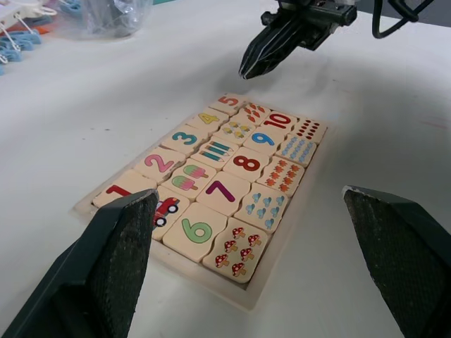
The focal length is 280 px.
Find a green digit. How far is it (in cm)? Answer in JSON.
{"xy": [190, 230], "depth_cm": 16.8}
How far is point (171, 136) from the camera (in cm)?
23.8
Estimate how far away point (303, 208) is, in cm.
19.4
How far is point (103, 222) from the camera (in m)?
0.068
